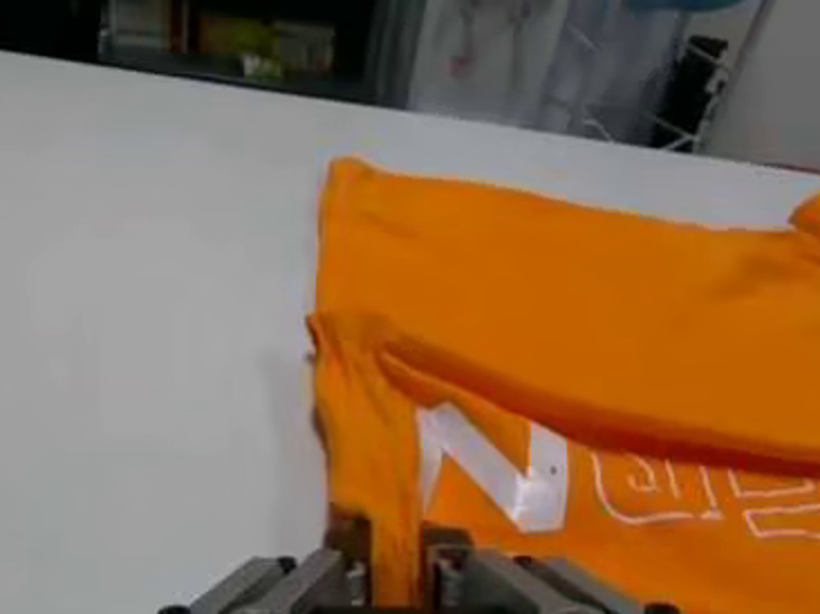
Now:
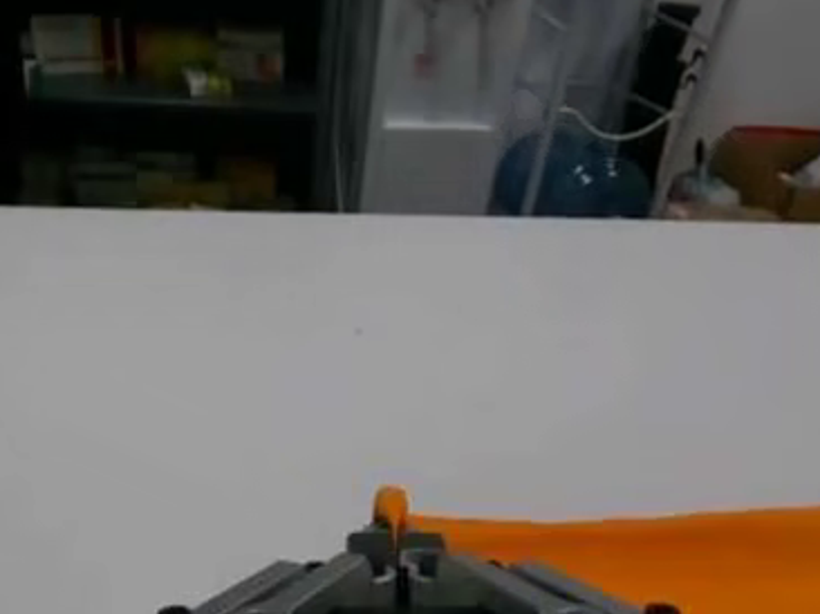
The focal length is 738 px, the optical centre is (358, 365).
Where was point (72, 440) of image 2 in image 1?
[118, 183]
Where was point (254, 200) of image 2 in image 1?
hidden
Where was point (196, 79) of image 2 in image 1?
[250, 61]
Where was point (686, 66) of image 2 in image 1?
[711, 96]
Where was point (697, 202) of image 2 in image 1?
hidden
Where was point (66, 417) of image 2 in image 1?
[115, 172]
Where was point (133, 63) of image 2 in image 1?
[195, 43]
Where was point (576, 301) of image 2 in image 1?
[519, 172]
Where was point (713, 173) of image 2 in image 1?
hidden
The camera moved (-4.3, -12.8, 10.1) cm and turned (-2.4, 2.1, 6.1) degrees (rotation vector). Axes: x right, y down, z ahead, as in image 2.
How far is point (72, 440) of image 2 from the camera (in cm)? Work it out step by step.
Same point in image 1: (118, 183)
Lens distortion: small
Corrected for the turn = (118, 183) rotated by (2.4, -2.1, -6.1) degrees = (65, 176)
Shift in y = 176 - 440 = -264 px
Pixels from centre = 176 - 365 = -189 px
Depth = (focal length × move down - pixels from centre × move ahead) / shift = (738 × (-12.8) - (-189) × 10.1) / (-264) = (-9446.4 - (-1908.9)) / (-264) = -7537.5 / (-264) = 28.6 cm
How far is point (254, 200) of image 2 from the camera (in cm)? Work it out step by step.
Same point in image 1: hidden, so can't triangulate
Depth by eye ≈ 177.9 cm
